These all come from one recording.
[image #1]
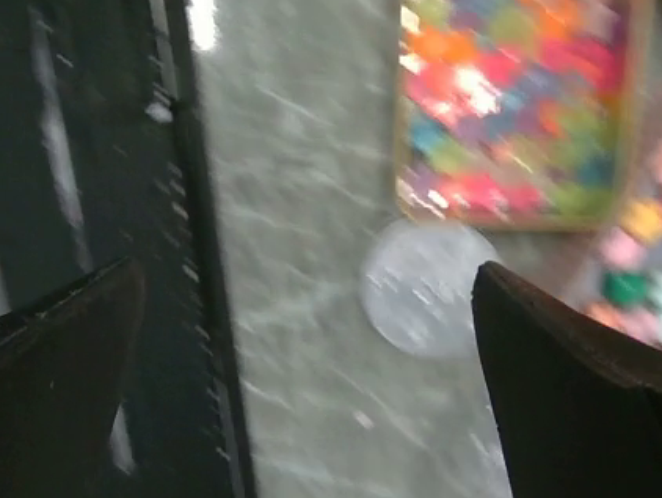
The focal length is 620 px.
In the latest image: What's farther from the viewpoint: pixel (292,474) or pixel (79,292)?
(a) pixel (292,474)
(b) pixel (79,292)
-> a
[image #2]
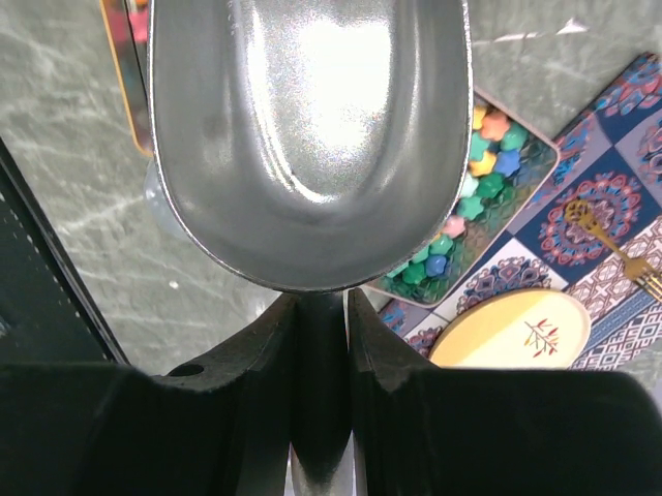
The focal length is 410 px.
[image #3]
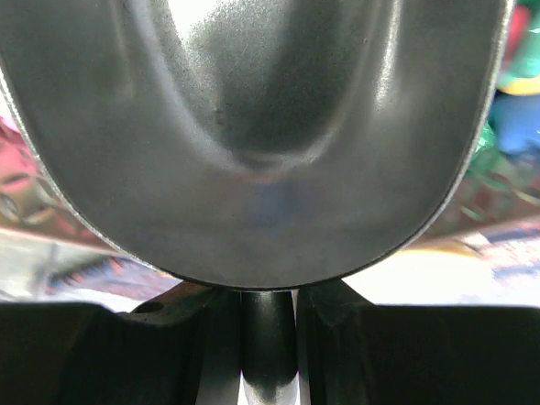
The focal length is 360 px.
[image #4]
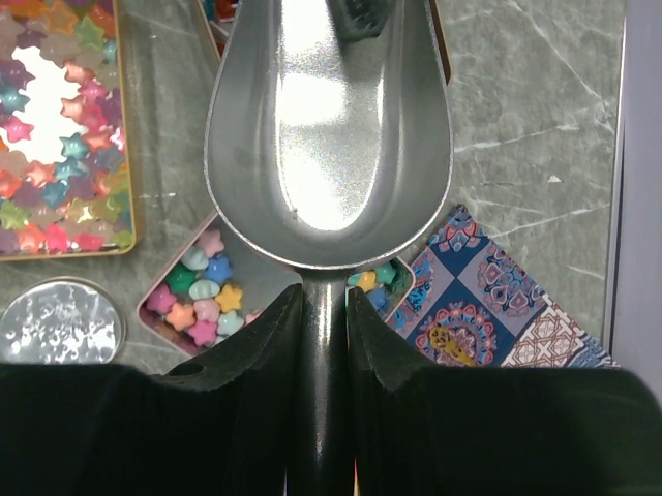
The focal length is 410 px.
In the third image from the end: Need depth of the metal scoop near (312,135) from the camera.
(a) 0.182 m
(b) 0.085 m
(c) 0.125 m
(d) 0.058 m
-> c
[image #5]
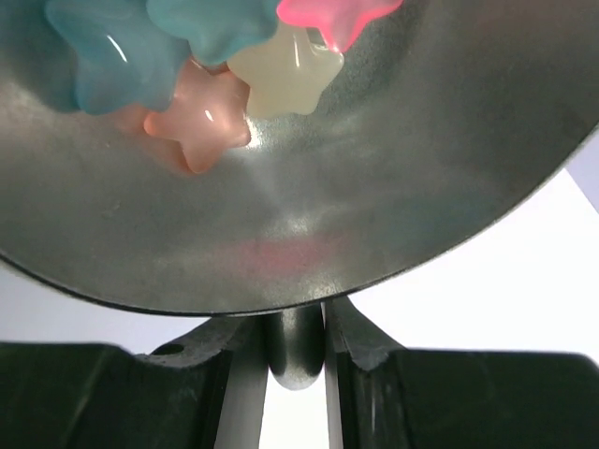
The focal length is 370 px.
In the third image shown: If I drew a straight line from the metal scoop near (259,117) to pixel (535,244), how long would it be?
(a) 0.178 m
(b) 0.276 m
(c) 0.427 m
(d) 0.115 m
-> b
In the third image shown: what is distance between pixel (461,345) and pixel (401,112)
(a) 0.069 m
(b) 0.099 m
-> a
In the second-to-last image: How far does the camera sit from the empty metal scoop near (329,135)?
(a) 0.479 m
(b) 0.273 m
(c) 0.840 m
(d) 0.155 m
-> d
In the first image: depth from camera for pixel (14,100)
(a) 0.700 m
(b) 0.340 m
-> b
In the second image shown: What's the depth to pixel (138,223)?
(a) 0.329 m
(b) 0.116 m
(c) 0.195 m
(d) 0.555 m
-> a
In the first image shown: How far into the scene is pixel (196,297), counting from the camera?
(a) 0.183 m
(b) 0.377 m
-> b
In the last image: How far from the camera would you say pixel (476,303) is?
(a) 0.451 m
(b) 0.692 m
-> a
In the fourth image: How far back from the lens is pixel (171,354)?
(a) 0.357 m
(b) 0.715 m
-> a
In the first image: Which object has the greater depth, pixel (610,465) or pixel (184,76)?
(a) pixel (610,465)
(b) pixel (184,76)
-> b
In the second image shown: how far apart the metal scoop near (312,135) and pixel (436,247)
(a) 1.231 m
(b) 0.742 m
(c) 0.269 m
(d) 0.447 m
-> c
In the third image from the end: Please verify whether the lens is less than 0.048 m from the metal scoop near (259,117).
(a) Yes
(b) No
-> b
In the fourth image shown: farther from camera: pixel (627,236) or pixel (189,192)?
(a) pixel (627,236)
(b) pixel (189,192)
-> a
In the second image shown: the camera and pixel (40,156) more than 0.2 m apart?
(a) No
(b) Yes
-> b
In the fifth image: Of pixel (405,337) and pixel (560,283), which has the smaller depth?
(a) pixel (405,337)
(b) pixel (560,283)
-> a
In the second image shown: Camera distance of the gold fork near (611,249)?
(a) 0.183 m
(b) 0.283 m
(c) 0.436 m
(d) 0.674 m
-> c
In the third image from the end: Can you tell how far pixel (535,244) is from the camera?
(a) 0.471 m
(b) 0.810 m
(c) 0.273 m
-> c
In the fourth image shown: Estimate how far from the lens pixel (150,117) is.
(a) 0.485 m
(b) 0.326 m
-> b
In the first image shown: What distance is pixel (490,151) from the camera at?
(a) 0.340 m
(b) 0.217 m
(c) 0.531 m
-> a
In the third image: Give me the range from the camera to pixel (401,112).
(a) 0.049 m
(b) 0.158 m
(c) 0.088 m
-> c
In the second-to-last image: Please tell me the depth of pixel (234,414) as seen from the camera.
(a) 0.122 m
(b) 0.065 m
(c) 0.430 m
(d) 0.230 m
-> b
